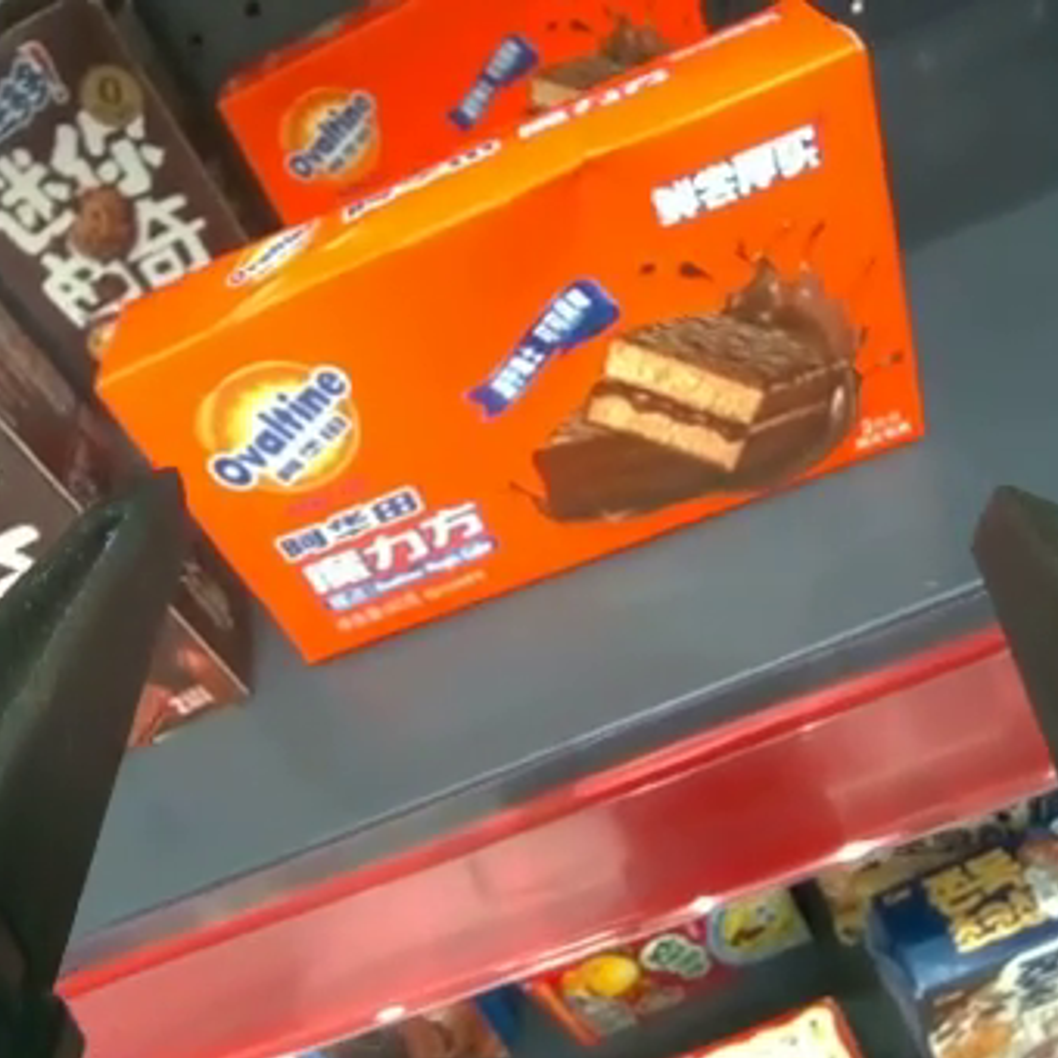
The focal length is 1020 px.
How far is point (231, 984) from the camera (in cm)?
24.6
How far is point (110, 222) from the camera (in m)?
0.373
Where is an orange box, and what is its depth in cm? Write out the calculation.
Location: (524, 362)
Edge pixels: (453, 158), (625, 545)
Apparent size = √((625 − 453)² + (545 − 158)²) = 424 px
Physical size ≈ 10.5 cm
Distance from the camera = focal length × physical size / apparent size = 1020 × 10.5 / 424 = 25.3 cm
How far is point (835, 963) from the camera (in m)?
0.599
